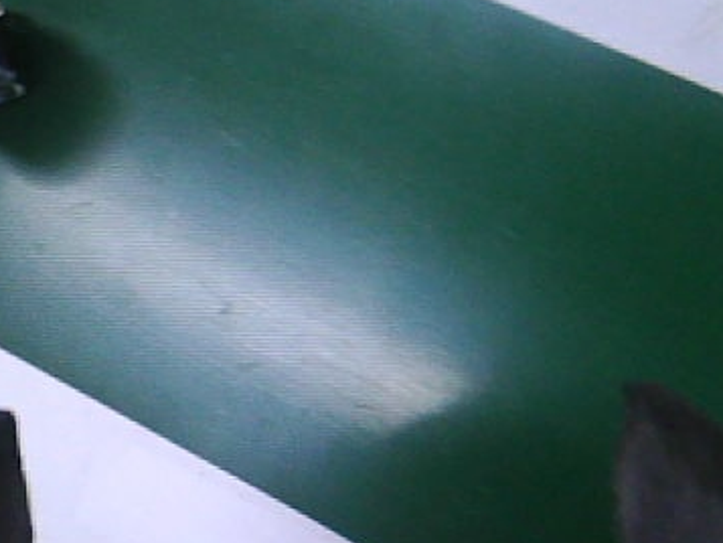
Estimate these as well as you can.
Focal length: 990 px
* **depth of point (x=201, y=440):** 26.1 cm
* **camera depth of point (x=248, y=256):** 26.8 cm
* **point (x=31, y=311) distance from lens:** 26.9 cm
* **depth of point (x=557, y=43):** 27.1 cm
* **distance camera to point (x=468, y=398):** 25.9 cm
* **estimated 3D distance, point (x=557, y=43) to point (x=248, y=256):** 10.2 cm
* **spatial distance point (x=225, y=300) to point (x=201, y=440):** 3.7 cm
